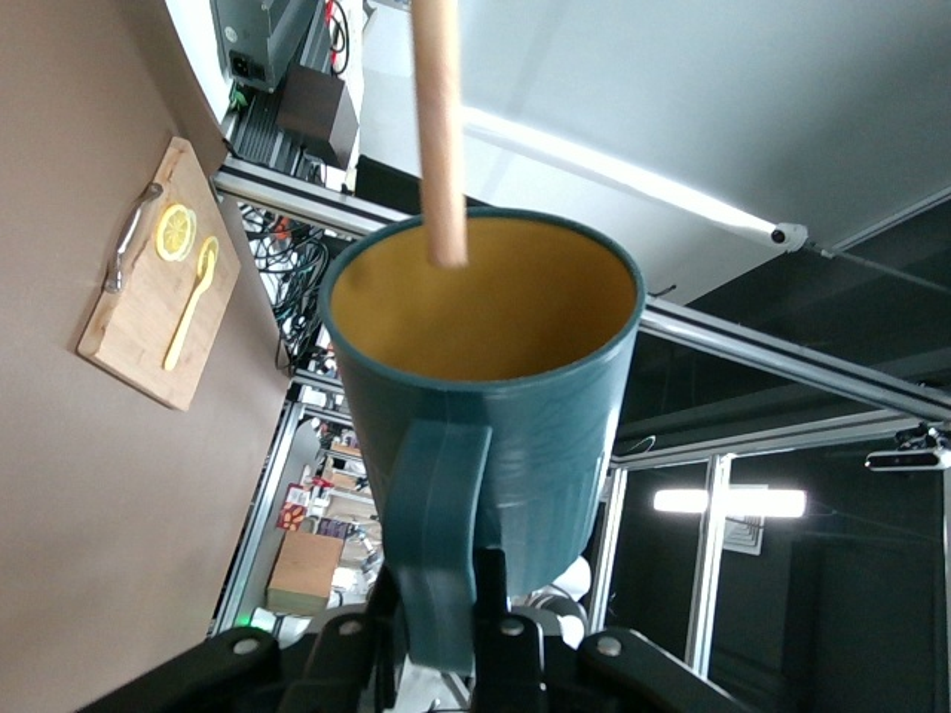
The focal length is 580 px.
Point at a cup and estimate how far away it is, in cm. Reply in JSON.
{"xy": [483, 370], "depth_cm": 19.6}
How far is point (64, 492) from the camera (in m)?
0.571
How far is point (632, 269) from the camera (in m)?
0.144
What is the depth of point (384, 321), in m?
0.166
